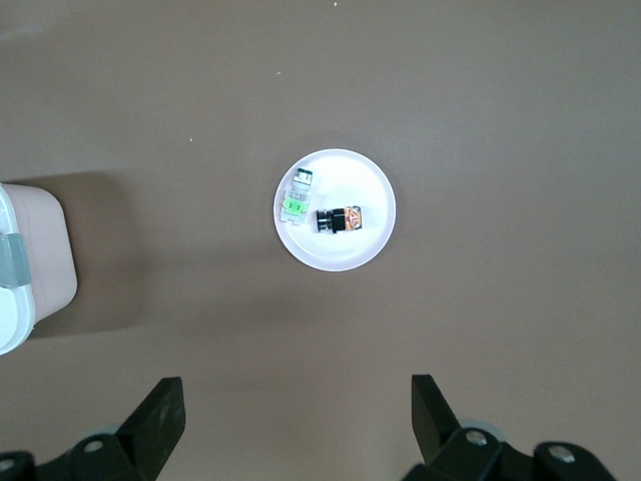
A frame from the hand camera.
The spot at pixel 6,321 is 154 mm above the tabletop.
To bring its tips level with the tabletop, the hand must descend 450 mm.
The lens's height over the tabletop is 605 mm.
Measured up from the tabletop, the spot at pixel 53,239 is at 52 mm.
